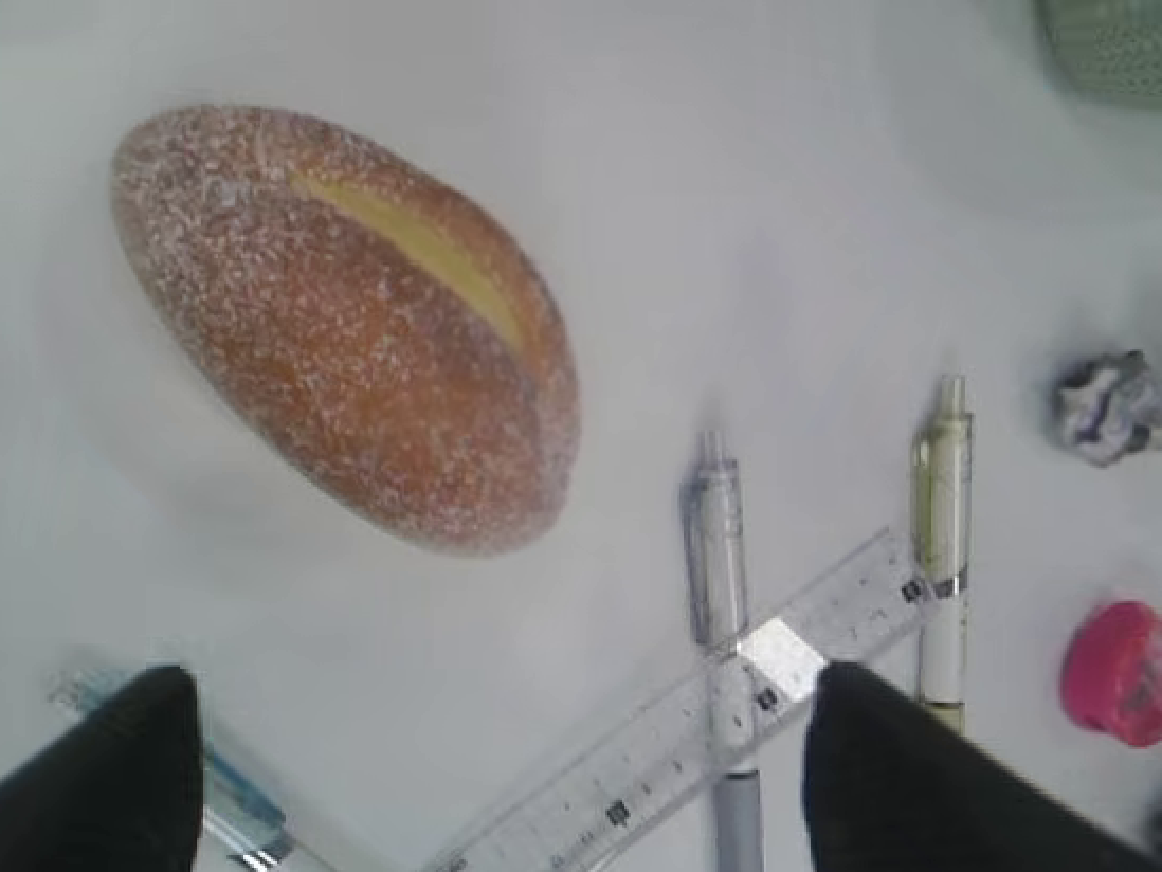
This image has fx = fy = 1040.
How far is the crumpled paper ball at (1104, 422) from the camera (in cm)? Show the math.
Actual size ≈ 3.4 cm
Endpoints: (1104, 354), (1104, 466)
Apparent size = 466 − 354 = 112 px
Depth = focal length × actual size / apparent size = 1040 × 3.4 / 112 = 31.6 cm
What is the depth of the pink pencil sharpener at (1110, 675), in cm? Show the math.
Actual size ≈ 4.1 cm
Endpoints: (1110, 602), (1110, 735)
Apparent size = 735 − 602 = 133 px
Depth = focal length × actual size / apparent size = 1040 × 4.1 / 133 = 32.1 cm
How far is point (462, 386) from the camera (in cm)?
18.8
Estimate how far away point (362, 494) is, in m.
0.193
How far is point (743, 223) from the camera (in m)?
0.276
